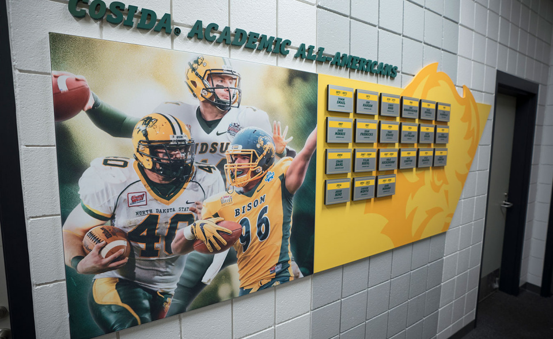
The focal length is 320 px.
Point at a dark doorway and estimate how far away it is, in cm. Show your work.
Position in the image: (511, 183)
Endpoints: (499, 289), (518, 78)
Apparent size = sqrt((518 - 499)^2 + (289 - 78)^2) = 212 px
Actual size: about 213.0 cm
Depth = focal length * actual size / apparent size = 320 * 213.0 / 212 = 321.5 cm
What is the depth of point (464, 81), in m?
2.336
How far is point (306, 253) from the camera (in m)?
1.636
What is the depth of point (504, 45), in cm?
262.8
